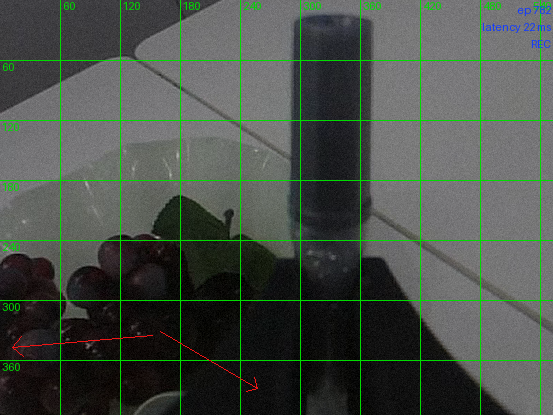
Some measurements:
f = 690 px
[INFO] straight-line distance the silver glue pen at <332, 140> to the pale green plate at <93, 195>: 15 inches
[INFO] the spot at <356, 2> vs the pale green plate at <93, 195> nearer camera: the pale green plate at <93, 195>
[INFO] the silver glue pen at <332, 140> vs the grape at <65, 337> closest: the silver glue pen
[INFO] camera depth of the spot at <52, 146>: 25 inches
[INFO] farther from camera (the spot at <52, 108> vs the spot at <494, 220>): the spot at <52, 108>
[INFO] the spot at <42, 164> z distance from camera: 24 inches
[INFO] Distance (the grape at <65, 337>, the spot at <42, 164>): 13 inches
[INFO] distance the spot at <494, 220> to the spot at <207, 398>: 13 inches
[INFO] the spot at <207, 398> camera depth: 3 inches
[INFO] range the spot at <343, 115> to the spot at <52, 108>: 25 inches
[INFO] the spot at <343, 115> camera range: 4 inches
